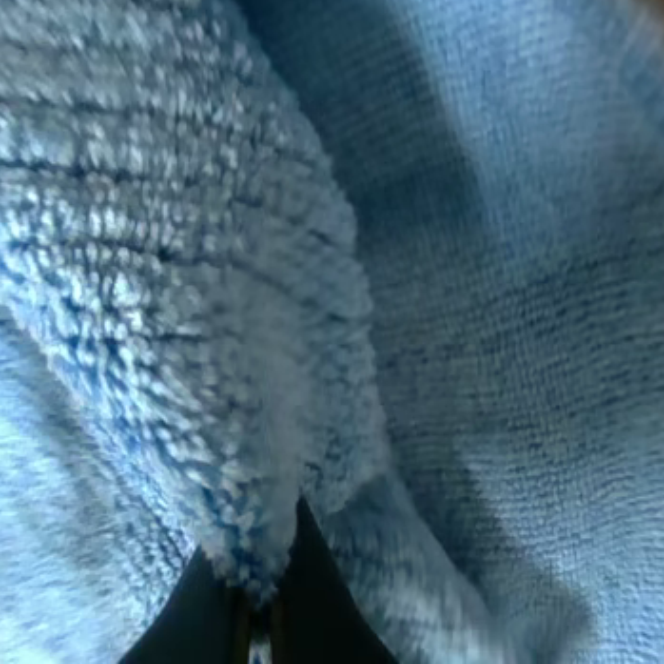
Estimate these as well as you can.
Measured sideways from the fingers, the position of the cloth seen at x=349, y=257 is 1.5cm to the right.
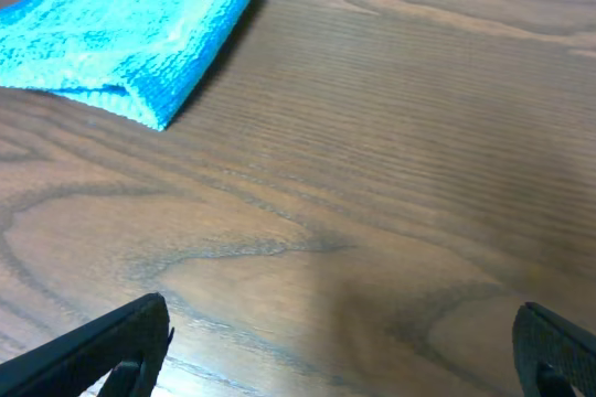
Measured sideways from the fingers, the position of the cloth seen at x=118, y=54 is 13.7cm to the left.
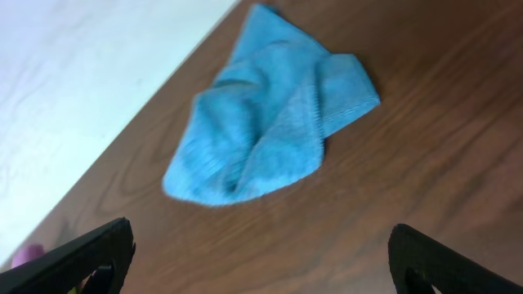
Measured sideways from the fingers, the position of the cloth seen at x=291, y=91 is 3.2cm to the right.
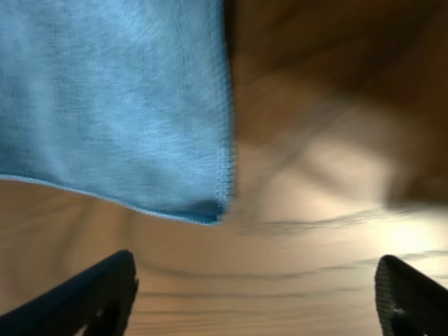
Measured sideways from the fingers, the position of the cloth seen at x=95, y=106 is 7.8cm to the left.
